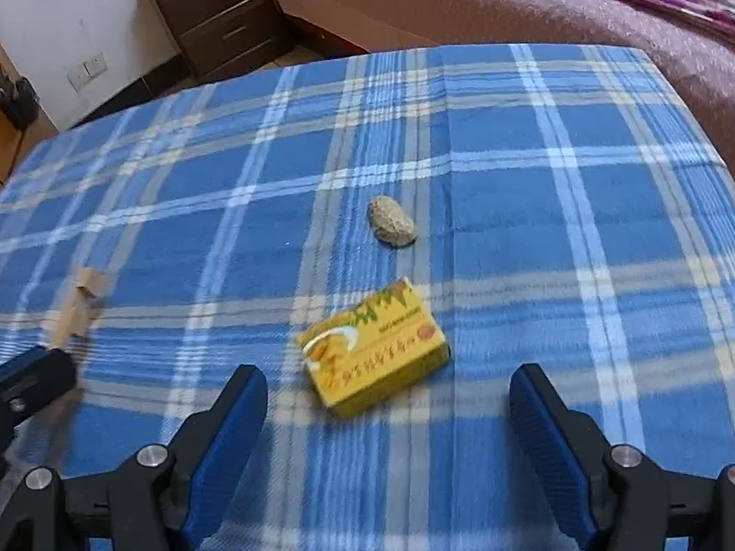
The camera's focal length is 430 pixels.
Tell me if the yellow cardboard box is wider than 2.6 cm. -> Yes.
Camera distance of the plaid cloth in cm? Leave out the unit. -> 16.3
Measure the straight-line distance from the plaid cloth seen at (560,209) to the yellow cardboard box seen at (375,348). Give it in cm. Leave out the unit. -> 9.5
